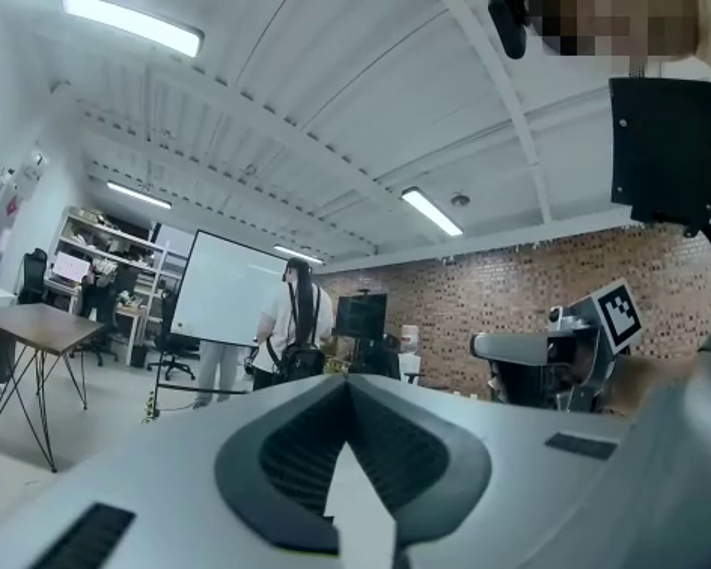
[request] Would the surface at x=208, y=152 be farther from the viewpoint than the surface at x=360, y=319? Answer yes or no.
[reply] No.
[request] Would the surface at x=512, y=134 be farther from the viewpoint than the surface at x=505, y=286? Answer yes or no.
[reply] No.
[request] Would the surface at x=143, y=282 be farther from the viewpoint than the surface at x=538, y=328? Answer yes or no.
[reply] Yes.
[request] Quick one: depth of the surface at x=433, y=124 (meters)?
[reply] Approximately 2.15 meters.
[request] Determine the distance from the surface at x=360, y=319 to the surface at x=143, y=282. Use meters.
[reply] Approximately 4.74 meters.
